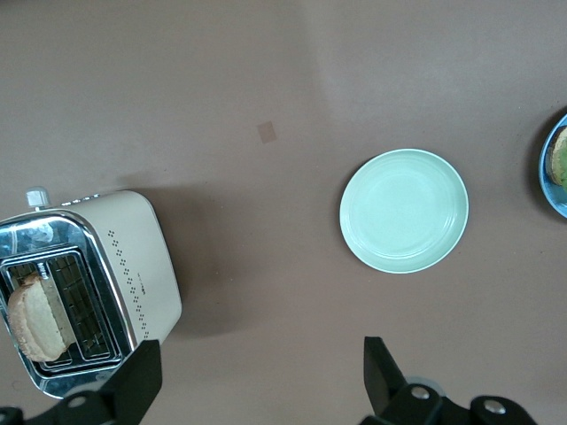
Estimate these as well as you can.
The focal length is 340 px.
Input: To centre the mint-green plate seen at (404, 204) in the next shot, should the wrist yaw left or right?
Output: right
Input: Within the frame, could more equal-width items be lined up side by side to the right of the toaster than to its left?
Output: yes
